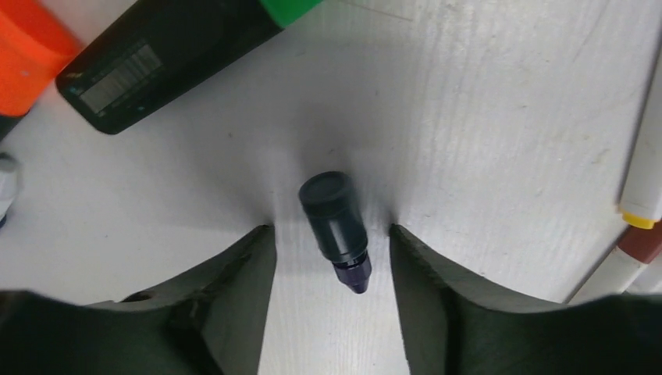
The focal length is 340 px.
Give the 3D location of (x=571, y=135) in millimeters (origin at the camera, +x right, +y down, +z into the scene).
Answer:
(84, -20, 120)

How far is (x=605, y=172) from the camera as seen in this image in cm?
12.8

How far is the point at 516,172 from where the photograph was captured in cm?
12.9

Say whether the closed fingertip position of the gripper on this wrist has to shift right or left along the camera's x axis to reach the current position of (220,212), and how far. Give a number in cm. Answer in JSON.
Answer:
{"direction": "left", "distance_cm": 4.7}

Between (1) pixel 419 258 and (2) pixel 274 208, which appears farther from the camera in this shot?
(2) pixel 274 208

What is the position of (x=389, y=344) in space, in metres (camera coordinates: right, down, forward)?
(0.031, 0.088, 0.193)

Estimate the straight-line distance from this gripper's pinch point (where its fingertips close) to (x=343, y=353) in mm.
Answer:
92

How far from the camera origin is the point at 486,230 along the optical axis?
0.476 ft

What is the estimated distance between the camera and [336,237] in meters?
0.123

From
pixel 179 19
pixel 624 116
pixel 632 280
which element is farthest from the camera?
pixel 632 280

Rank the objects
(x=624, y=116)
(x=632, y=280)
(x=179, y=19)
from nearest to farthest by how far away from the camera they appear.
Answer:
(x=179, y=19) → (x=624, y=116) → (x=632, y=280)

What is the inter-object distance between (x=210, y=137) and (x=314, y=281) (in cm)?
8.4

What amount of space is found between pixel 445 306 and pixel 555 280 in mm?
121

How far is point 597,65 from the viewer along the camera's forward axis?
10.7cm

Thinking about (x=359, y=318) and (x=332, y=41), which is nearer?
(x=332, y=41)

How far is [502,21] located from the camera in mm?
100

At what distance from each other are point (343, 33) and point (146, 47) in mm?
57

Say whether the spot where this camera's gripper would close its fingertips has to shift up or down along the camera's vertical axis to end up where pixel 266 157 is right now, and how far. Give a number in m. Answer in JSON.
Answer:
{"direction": "up", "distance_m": 0.031}

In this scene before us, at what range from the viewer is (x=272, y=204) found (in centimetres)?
14.0

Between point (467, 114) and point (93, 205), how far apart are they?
0.508 feet

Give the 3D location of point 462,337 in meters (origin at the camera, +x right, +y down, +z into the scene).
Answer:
(0.024, 0.028, 0.064)

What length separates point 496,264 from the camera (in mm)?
156

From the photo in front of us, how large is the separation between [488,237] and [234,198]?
0.360 feet

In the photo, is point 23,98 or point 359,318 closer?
point 23,98

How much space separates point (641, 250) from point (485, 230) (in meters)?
0.066

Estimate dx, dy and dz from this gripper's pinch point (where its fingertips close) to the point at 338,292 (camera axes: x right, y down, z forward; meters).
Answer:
(0.003, 0.032, 0.020)

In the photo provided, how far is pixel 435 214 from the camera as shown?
5.56 inches
